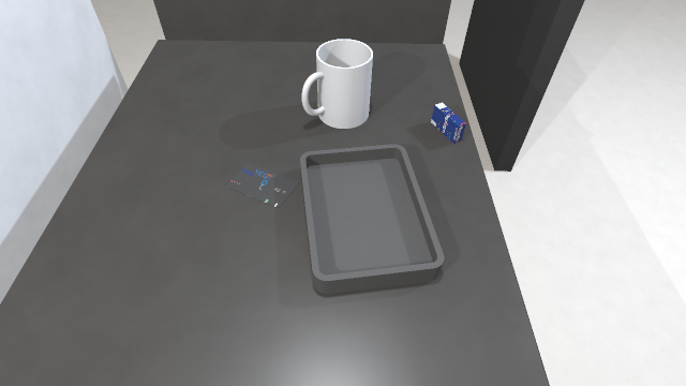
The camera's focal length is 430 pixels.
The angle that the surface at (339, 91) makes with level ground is 90°.
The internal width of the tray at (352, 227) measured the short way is 13.4 centimeters.
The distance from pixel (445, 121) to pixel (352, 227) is 24.2 centimeters.
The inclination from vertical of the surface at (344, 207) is 90°.
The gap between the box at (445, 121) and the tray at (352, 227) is 9.3 centimeters.
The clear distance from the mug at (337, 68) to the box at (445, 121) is 10.1 centimeters.
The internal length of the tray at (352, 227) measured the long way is 19.3 centimeters.
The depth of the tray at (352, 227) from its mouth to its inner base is 2.1 centimeters.
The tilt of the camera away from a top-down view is 42°.
